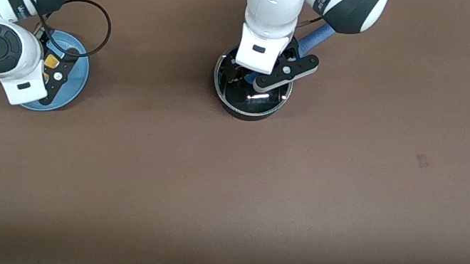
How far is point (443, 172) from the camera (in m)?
1.032
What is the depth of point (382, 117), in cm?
107.1
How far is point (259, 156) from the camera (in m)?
1.044
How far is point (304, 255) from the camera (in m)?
0.976
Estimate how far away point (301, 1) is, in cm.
68.7
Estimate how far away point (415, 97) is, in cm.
108.5
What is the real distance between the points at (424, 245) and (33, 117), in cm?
90.4
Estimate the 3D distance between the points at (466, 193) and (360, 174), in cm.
23.2
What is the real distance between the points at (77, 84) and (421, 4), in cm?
86.9
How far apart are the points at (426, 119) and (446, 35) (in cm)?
22.4
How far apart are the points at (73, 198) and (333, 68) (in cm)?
66.7
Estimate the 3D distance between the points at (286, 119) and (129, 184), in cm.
38.4
